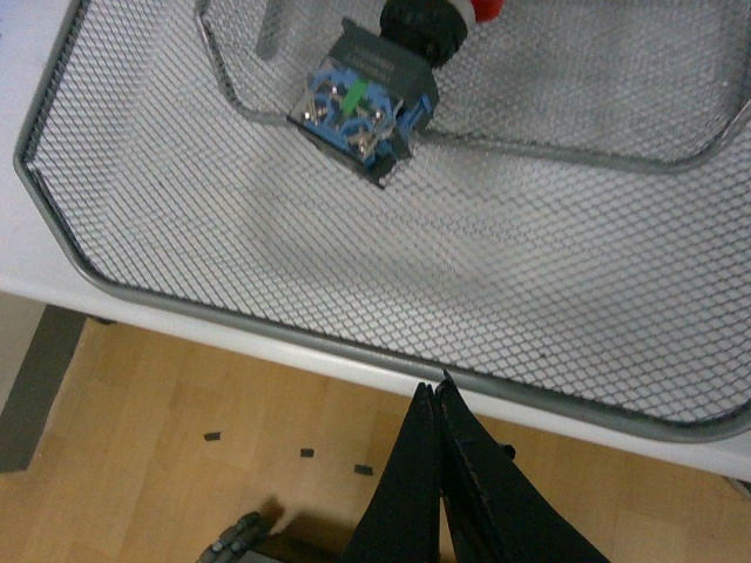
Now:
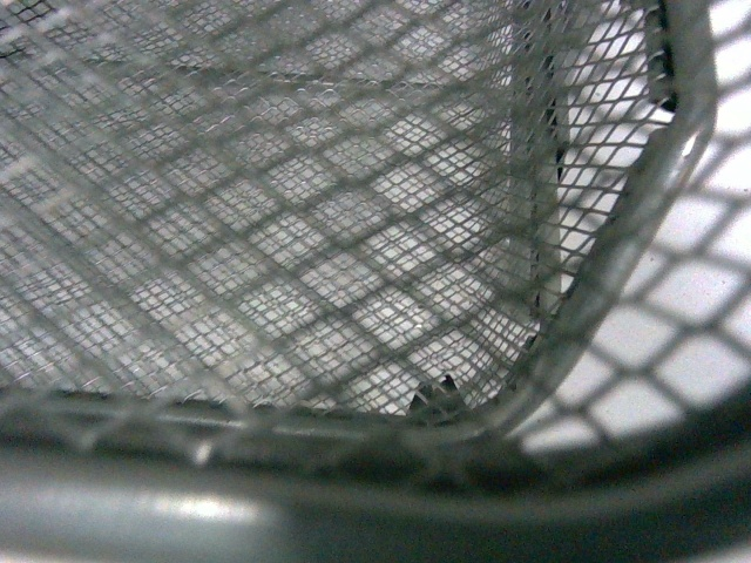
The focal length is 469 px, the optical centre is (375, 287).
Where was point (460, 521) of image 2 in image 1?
on the gripper
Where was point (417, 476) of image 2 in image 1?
on the gripper
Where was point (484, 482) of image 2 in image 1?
on the gripper
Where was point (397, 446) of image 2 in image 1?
on the gripper
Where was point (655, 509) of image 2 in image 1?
out of view
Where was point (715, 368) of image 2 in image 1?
out of view
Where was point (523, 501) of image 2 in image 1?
on the gripper
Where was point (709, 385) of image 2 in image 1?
out of view
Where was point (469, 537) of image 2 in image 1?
on the gripper
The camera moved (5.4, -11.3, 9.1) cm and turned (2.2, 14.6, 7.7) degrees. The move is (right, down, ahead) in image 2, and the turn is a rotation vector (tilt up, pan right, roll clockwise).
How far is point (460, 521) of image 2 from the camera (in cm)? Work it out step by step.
Same point in image 1: it moves with the camera, so can't triangulate
Depth by eye: about 7.5 cm
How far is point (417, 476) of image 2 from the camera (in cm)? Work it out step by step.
Same point in image 1: it moves with the camera, so can't triangulate
Depth by eye: about 7.0 cm
